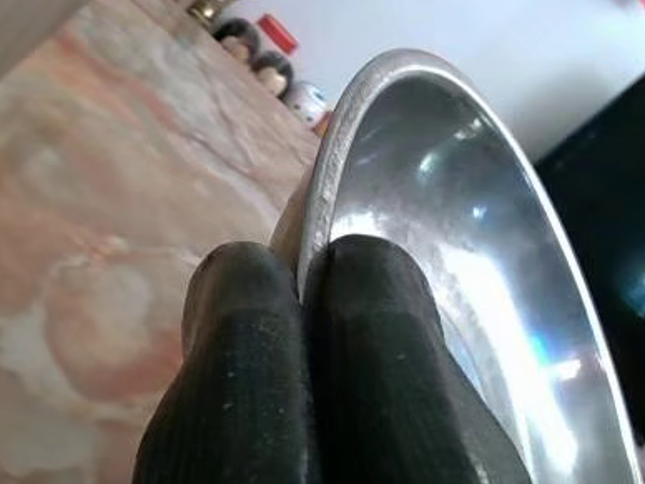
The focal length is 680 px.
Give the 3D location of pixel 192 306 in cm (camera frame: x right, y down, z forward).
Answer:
(-1.8, 0.9, 9.2)

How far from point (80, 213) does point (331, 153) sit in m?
0.249

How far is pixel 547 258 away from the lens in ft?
0.749

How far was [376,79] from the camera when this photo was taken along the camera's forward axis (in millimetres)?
138

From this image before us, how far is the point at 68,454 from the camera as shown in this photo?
8.70 inches

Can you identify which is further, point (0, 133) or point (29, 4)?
point (29, 4)

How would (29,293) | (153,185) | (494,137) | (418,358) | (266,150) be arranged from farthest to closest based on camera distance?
(266,150)
(153,185)
(29,293)
(494,137)
(418,358)

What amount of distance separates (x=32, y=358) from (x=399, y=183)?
14.9cm

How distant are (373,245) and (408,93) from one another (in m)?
0.079

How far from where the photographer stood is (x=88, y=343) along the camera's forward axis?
268mm

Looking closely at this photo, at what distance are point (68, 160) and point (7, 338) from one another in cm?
14.5

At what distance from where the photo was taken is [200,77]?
663 millimetres

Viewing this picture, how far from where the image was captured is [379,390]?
0.066 meters

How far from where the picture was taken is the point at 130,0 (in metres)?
0.656

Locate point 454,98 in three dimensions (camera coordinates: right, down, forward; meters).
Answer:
(0.035, -0.038, 0.182)

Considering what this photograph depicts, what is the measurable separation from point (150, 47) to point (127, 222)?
0.302 meters

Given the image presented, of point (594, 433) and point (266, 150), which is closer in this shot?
point (594, 433)

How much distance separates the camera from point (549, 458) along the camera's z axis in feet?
0.736

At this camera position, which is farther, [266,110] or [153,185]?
[266,110]

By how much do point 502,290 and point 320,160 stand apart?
136mm

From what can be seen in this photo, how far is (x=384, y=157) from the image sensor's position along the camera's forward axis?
0.176 metres

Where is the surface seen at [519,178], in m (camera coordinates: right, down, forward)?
(0.060, -0.020, 0.215)

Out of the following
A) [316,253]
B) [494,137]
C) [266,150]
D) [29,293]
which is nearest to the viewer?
[316,253]
